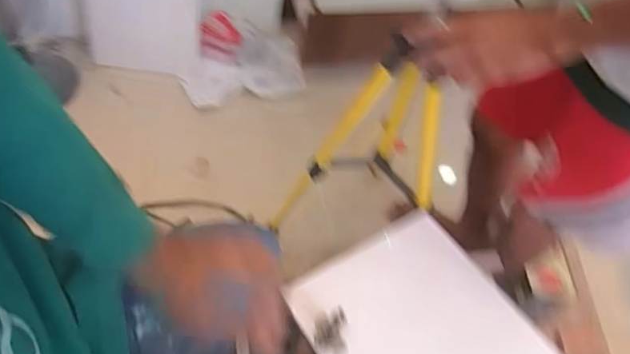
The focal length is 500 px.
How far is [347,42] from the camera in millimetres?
1484

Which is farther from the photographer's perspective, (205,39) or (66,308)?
(205,39)

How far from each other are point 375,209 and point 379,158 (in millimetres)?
201

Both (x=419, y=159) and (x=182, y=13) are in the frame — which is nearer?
(x=419, y=159)

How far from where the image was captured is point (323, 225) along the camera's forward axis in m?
1.200

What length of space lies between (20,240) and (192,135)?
107.7cm

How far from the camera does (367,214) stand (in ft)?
3.947

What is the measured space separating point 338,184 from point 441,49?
0.569m

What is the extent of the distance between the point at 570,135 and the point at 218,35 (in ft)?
3.380

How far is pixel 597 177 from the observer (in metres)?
0.925

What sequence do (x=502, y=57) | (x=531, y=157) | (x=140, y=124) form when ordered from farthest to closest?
(x=140, y=124)
(x=531, y=157)
(x=502, y=57)

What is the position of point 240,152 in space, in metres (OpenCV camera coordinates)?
(-0.220, -0.073, 1.445)

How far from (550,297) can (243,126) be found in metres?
0.893

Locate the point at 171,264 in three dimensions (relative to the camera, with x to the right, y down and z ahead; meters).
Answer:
(-0.123, 0.074, 0.424)

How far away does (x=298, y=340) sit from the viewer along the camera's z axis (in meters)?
0.948

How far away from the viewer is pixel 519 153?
0.994 metres

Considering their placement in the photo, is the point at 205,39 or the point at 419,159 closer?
the point at 419,159

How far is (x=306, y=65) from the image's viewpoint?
1575mm

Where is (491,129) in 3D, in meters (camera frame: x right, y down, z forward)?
(0.328, -0.094, 0.997)

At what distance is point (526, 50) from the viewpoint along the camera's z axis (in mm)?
615

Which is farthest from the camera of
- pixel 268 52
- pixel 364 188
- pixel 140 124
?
pixel 268 52

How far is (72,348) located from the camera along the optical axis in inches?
15.27

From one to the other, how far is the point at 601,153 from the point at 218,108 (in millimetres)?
1012
